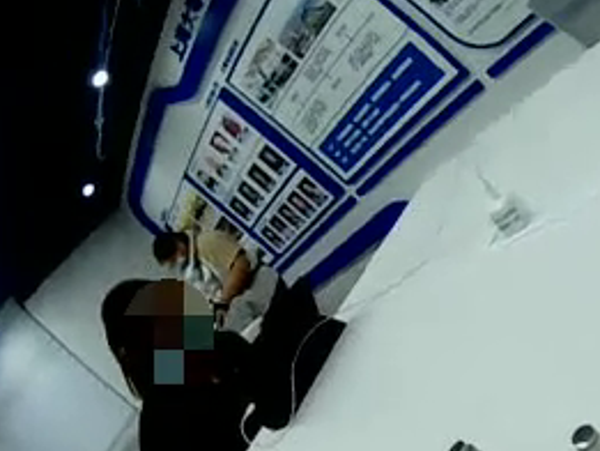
In this image, the depth of pixel [122, 408] is roughly 4.14 m.
The segment joining pixel [357, 401] and pixel [343, 210] has a length of 2.79 m.
The z-distance from the camera to pixel [357, 401] is 0.54 m.
